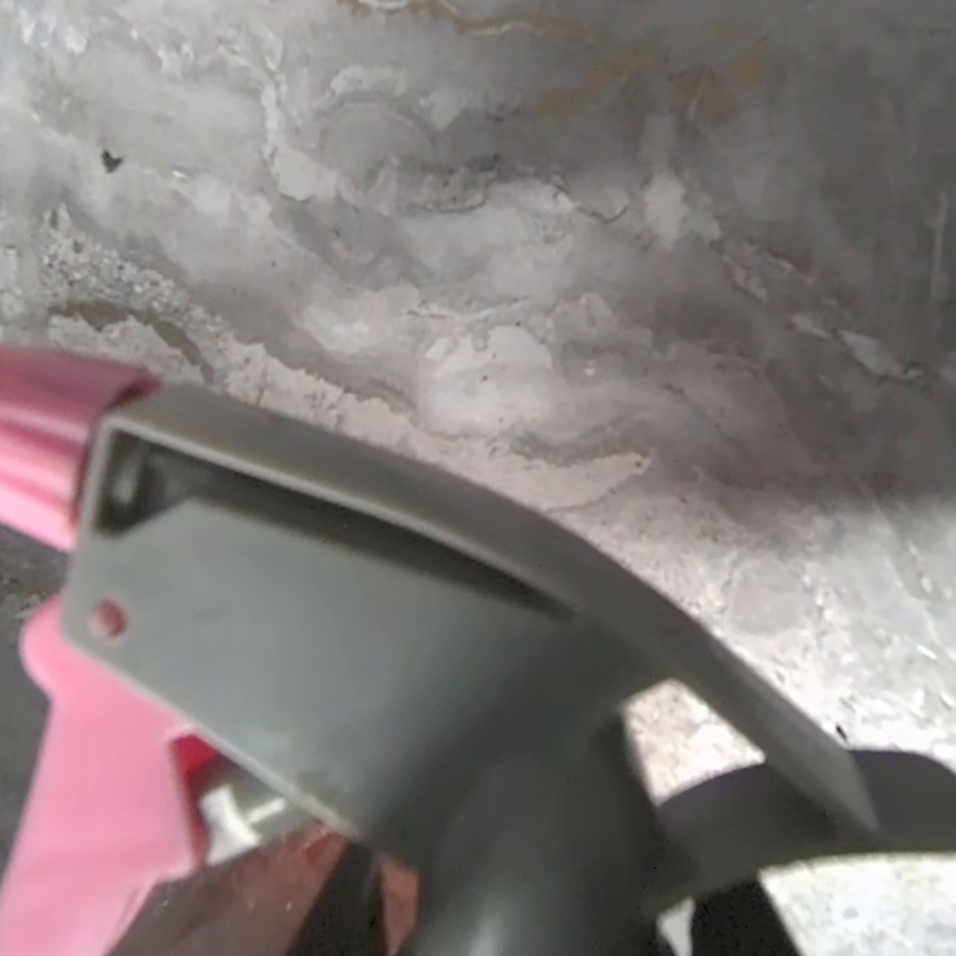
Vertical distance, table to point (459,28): 0 mm
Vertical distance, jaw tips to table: 47 mm
